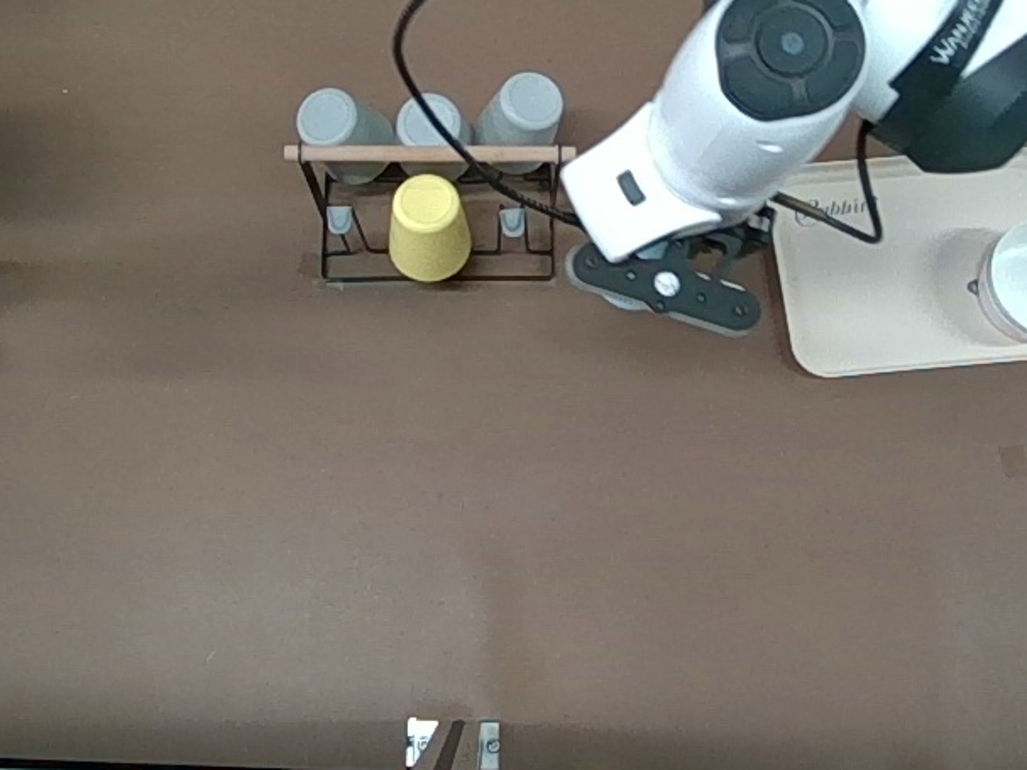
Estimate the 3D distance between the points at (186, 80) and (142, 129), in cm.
7.1
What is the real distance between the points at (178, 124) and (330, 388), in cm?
33.1
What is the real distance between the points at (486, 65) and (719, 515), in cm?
52.0
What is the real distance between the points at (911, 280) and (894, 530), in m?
0.247
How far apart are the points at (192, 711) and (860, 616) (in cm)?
60.5
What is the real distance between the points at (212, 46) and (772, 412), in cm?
69.4
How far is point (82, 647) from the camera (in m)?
0.991
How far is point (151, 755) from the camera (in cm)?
96.3
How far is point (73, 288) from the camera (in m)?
1.106
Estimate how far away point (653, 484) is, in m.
1.043
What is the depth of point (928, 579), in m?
1.010
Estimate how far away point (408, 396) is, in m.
1.068
